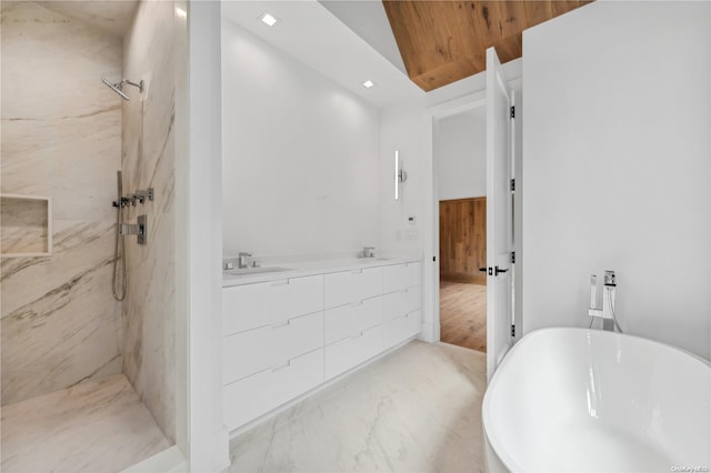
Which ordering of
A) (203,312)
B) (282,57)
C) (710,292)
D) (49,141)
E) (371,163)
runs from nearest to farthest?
1. (203,312)
2. (710,292)
3. (49,141)
4. (282,57)
5. (371,163)

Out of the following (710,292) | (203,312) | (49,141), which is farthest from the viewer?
(49,141)

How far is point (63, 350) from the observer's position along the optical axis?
1928 millimetres

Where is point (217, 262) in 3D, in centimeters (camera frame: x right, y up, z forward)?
(-62, -12, 127)

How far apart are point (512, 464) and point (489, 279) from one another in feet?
4.56

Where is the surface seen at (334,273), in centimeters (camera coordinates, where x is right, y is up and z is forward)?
(-15, -26, 202)

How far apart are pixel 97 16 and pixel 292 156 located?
1576 millimetres

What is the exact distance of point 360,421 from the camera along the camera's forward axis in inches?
65.4

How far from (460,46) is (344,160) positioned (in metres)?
1.40

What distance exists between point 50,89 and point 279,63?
1563mm

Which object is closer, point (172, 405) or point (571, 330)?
point (172, 405)

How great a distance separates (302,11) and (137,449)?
2.70 metres

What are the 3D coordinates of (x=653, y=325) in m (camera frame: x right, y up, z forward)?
(1.75, -0.53, 1.68)

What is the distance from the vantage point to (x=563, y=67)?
6.51 ft

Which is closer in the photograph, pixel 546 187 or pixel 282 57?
pixel 546 187

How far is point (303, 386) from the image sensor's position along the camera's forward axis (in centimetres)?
180

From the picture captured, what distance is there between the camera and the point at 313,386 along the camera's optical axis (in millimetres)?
1865

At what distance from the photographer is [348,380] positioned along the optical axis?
7.09ft

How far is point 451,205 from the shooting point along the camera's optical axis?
6531 mm

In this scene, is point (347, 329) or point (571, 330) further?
point (347, 329)

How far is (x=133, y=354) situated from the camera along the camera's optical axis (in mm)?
1914

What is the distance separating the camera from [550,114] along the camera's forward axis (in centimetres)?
203

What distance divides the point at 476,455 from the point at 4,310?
2813 millimetres
